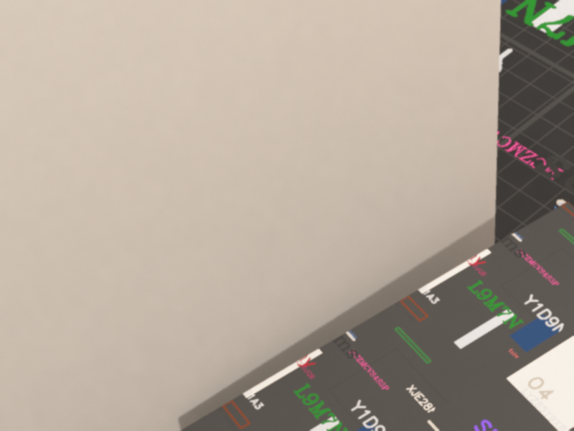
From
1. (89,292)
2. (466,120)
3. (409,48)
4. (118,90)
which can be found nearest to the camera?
(118,90)

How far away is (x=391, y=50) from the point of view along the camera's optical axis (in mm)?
459

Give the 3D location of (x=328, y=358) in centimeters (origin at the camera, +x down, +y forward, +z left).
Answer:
(5.0, 49.9, -1.5)

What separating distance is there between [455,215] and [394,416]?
9.6cm

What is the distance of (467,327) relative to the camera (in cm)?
50.3

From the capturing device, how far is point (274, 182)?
0.458m

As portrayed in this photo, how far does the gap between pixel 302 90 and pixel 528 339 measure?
127 mm

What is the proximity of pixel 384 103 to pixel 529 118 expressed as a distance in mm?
210

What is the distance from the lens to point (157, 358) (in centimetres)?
47.0

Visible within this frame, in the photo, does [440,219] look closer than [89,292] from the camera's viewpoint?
No

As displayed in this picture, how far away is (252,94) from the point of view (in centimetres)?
42.7

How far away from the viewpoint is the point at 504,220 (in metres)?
0.624

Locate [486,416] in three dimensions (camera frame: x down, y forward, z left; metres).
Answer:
(0.067, 0.477, -0.067)

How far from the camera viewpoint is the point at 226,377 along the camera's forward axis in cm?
50.3

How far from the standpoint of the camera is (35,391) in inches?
17.30

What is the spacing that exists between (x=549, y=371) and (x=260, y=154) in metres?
0.129

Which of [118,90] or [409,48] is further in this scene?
[409,48]

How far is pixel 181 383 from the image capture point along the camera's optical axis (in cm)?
48.7

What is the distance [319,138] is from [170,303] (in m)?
0.072

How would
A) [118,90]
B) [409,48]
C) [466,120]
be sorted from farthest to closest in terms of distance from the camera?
[466,120] → [409,48] → [118,90]

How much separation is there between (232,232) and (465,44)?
0.339 ft

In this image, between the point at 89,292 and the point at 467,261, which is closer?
the point at 89,292

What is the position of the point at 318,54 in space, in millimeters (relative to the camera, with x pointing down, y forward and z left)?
(-49, 436, -10)
